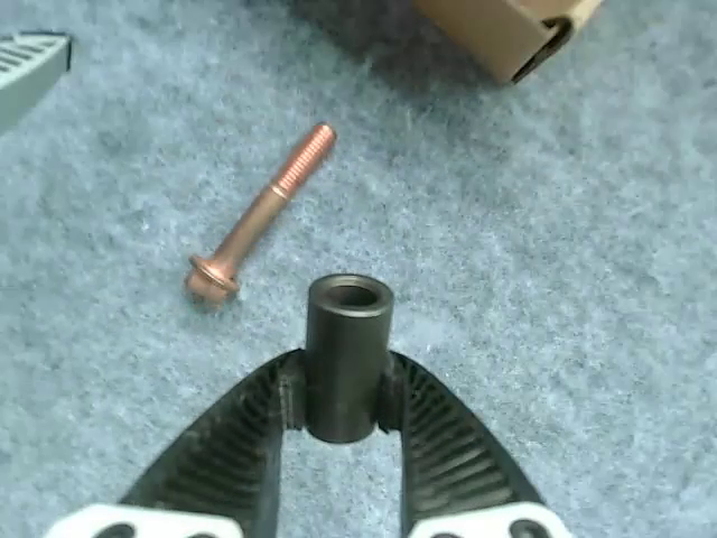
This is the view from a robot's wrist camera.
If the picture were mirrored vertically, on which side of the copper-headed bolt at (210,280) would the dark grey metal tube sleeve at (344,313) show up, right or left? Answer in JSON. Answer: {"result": "right"}
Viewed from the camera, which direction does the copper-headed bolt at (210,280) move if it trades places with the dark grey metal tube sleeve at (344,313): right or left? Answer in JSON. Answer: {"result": "right"}
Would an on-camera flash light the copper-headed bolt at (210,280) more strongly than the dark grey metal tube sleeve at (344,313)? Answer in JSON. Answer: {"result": "no"}
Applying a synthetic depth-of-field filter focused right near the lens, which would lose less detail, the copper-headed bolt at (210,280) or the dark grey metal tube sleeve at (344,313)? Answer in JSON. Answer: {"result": "the dark grey metal tube sleeve"}
